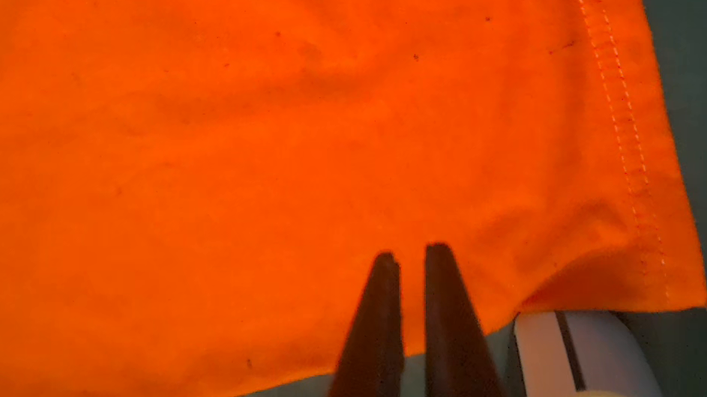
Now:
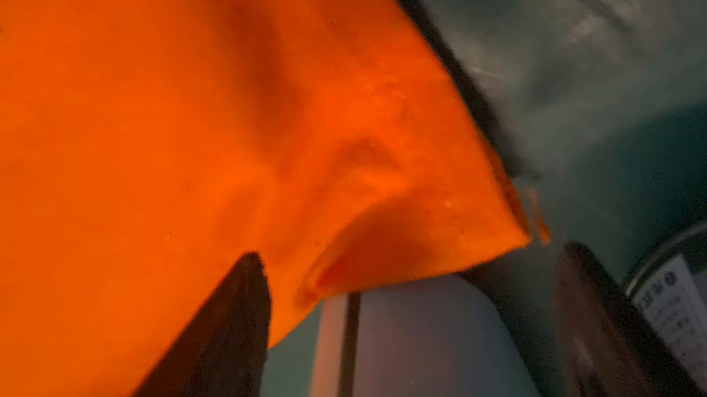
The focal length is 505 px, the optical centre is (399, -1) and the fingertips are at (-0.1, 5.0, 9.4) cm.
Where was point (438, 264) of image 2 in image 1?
[643, 302]
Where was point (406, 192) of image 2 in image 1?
[624, 246]
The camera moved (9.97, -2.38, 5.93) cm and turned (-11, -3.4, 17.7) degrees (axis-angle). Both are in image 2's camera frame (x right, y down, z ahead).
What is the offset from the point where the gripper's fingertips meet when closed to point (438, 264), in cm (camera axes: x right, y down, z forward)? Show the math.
Same point in image 1: (643, 302)
Lens distortion: small
Without the rotation = (643, 302) rotated by (11, 3.4, -17.7) degrees = (724, 106)
Shift in x = 724 − 438 = 286 px
Pixels from centre = 724 − 399 = 325 px
Depth = (focal length × move right − pixels from centre × move ahead) ÷ shift = (505 × 9.97 − 325 × 5.93) ÷ 286 = (5034.85 − 1927.25) ÷ 286 = 3107.6 ÷ 286 = 10.9 cm
Right of the camera ≈ 0.9 cm
Down from the camera ≈ 5.3 cm
From the fingertips = (right, down, depth) − fingertips = (0.9, 5.3, 10.9) − (-0.1, 5.0, 9.4) = (1.0, 0.3, 1.5) cm
If I closed now, would that point be between the fingertips? maybe
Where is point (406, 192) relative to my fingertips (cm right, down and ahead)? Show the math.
Same point in image 1: (624, 246)
Lens distortion: small
Without the rotation = (624, 246) rotated by (11, 3.4, -17.7) degrees = (695, 62)
Shift in x = 695 − 406 = 289 px
Pixels from centre = 695 − 399 = 296 px
Depth = (focal length × move right − pixels from centre × move ahead) ÷ shift = (505 × 9.97 − 296 × 5.93) ÷ 289 = (5034.85 − 1755.28) ÷ 289 = 3279.57 ÷ 289 = 11.3 cm
Right of the camera ≈ 0.2 cm
Down from the camera ≈ 4.1 cm
From the fingertips = (right, down, depth) − fingertips = (0.2, 4.1, 11.3) − (-0.1, 5.0, 9.4) = (0.3, -0.9, 1.9) cm
If I closed now, would that point be between the fingertips? no
